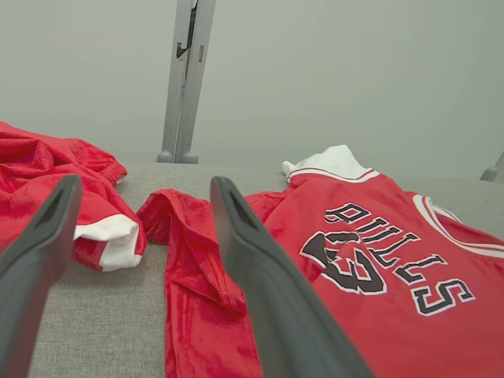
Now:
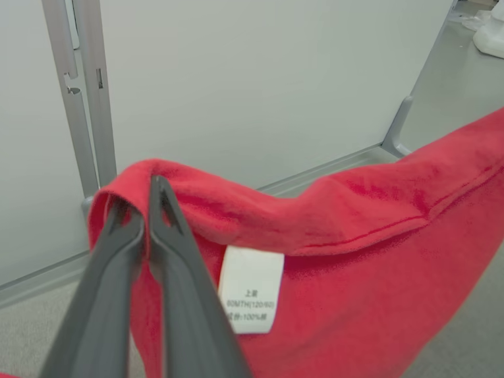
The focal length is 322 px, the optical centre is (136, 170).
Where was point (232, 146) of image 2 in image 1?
[297, 147]
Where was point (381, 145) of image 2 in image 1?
hidden
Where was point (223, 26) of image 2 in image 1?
[306, 36]
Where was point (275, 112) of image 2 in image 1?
[344, 127]
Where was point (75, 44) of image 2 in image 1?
[191, 21]
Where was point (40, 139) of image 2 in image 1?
[146, 86]
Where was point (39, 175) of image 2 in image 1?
[136, 115]
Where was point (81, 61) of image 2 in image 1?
[191, 34]
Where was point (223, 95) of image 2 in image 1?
[296, 95]
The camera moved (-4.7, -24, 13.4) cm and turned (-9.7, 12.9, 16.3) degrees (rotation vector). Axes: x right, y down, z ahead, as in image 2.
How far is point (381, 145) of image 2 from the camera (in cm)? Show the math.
Match in image 1: hidden, so can't triangulate
Estimated depth: about 103.2 cm
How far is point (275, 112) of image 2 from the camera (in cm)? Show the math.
Match in image 1: (344, 127)
Lens distortion: small
With the camera's turn undone = (344, 127) rotated by (9.7, -12.9, -16.3) degrees = (235, 33)
Parallax in y = 33 - 112 = -79 px
Pixels from centre = 33 - 170 = -137 px
Depth = (focal length * move down - pixels from centre * move ahead) / parallax = (322 * (-24) - (-137) * 13.4) / (-79) = (-7728 - (-1835.8)) / (-79) = -5892.2 / (-79) = 74.6 cm
